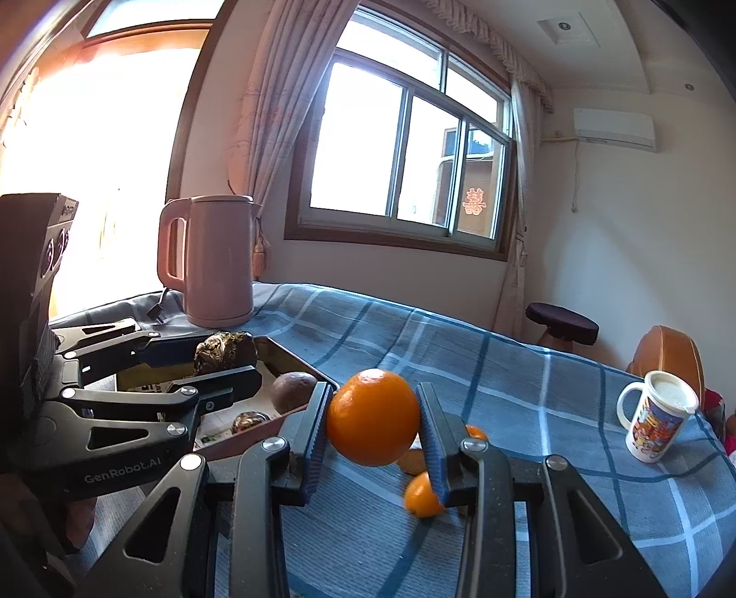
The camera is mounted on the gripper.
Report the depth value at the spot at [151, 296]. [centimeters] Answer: 43.8
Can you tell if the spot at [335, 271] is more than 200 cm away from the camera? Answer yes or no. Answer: No
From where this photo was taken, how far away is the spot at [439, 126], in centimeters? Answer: 150.7
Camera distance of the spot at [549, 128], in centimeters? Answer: 176.5
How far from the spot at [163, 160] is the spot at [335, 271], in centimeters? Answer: 98.1
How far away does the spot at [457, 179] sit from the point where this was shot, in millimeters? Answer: 1673
